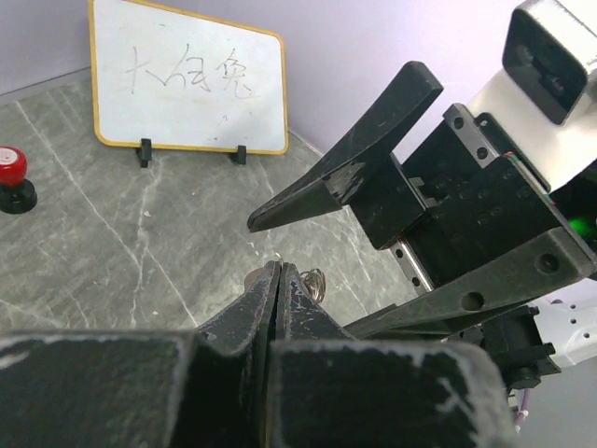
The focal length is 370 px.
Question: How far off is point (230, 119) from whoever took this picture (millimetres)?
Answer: roughly 587 mm

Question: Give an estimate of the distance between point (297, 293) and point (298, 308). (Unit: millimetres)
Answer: roughly 11 mm

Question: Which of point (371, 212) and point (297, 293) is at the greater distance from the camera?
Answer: point (371, 212)

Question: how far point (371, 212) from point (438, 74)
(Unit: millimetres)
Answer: roughly 474 mm

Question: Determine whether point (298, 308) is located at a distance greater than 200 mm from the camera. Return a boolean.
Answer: false

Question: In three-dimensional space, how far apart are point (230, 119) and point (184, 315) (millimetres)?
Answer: roughly 321 mm

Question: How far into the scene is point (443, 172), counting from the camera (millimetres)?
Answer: roughly 203 mm

